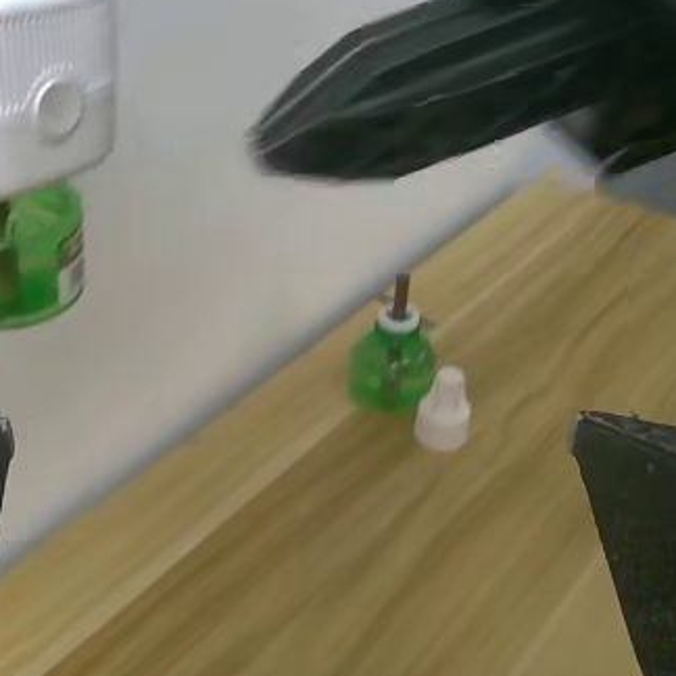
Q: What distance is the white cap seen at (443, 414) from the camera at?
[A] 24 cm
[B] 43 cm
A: [B]
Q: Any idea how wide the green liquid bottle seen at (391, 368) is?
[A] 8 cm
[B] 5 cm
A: [B]
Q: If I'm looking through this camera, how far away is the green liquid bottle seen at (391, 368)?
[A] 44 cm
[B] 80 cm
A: [A]
